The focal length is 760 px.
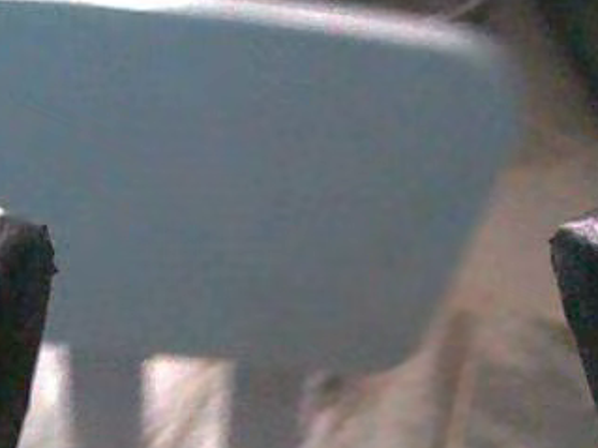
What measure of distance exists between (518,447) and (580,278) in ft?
2.69

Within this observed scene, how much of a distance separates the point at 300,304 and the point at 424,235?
65 mm

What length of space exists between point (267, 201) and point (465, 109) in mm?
88

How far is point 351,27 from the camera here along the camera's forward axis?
0.29m

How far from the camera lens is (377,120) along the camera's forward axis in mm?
301

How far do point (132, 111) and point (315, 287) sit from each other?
0.11m

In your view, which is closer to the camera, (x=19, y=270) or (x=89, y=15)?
(x=19, y=270)

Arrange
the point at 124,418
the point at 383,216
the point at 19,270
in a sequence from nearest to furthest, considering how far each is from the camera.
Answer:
1. the point at 19,270
2. the point at 383,216
3. the point at 124,418

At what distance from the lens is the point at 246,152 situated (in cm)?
30.7

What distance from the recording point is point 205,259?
0.34m

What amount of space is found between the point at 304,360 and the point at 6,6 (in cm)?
20.8

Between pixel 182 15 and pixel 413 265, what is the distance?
14.6cm

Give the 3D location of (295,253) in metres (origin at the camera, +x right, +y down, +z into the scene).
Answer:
(-0.002, 0.013, 0.335)

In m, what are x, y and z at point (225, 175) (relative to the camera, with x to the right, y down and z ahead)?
(-0.030, -0.020, 0.313)

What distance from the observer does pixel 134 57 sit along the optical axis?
0.29 meters

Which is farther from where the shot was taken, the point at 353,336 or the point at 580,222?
the point at 353,336

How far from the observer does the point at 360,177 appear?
0.31 metres

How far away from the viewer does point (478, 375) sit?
911mm

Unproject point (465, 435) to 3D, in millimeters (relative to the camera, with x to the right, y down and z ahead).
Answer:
(182, 232, 862)

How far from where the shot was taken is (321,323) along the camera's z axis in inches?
14.11

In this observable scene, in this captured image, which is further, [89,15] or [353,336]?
[353,336]

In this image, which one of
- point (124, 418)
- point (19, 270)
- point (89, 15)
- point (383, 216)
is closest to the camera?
point (19, 270)

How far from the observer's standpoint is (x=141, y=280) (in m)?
0.34
